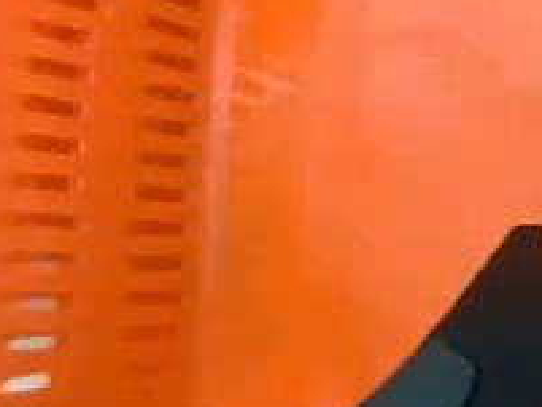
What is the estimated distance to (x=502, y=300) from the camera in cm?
7.9

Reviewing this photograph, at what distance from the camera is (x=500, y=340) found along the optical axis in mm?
71

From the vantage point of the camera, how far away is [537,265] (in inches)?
3.41

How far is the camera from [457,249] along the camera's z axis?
154mm

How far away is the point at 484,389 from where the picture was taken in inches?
2.52

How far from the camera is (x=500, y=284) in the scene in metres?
0.083

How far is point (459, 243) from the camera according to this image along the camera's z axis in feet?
0.503
